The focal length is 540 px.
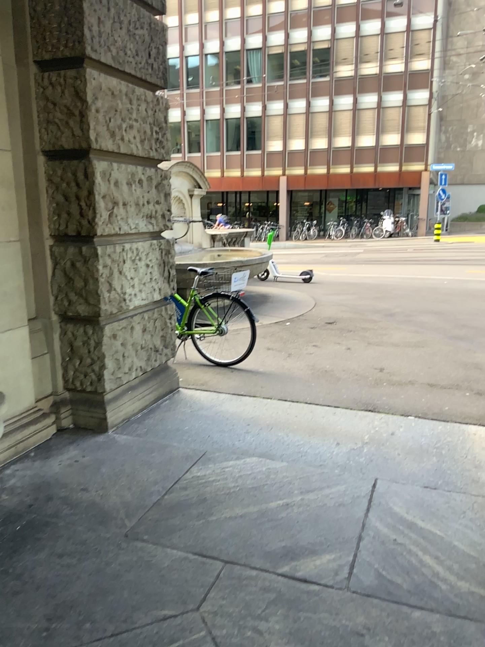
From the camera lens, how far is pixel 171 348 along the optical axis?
4.17m

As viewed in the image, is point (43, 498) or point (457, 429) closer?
point (43, 498)

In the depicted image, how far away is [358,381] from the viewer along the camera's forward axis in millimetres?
4473

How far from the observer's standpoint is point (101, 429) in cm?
350

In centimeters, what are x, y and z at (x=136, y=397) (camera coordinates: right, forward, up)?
(-75, 382, -57)

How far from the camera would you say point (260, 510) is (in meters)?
2.55

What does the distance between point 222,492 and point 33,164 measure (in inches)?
87.3

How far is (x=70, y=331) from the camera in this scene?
11.6 feet

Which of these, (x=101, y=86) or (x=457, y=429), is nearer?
(x=101, y=86)

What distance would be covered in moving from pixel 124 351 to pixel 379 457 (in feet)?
5.93

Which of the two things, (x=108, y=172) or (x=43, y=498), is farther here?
(x=108, y=172)

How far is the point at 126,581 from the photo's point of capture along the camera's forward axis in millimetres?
2072

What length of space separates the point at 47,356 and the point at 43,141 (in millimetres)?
1355

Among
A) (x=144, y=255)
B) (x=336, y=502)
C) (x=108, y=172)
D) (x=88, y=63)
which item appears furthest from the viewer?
(x=144, y=255)

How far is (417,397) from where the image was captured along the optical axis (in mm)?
4129

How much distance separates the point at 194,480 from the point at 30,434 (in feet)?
3.64

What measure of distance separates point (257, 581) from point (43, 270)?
2.30 m

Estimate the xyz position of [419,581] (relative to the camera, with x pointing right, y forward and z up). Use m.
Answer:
(0.69, 2.07, -1.02)

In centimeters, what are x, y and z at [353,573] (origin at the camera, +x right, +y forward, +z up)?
(44, 212, -102)

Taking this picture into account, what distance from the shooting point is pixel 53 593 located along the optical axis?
6.60ft

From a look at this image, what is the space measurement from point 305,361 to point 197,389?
3.78 ft

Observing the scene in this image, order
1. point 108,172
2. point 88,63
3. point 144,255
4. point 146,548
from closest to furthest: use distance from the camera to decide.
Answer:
point 146,548 < point 88,63 < point 108,172 < point 144,255

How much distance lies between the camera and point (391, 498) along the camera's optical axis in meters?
2.66
